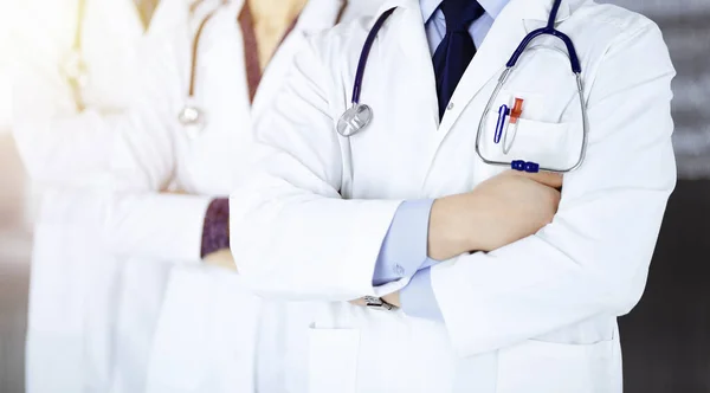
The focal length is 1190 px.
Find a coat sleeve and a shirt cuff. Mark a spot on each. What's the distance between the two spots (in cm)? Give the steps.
Coat sleeve: pixel (583, 218), depth: about 131.7 cm
Shirt cuff: pixel (405, 243), depth: about 138.5 cm
Offset across the image: about 19.7 cm
Depth offset = 138.5 - 131.7 = 6.8 cm
Straight-line distance = sqrt(offset across the image^2 + depth offset^2) = sqrt(19.7^2 + 6.8^2) = 20.8 cm
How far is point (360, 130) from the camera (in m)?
1.490
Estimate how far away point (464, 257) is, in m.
1.366
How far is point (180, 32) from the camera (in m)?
1.728
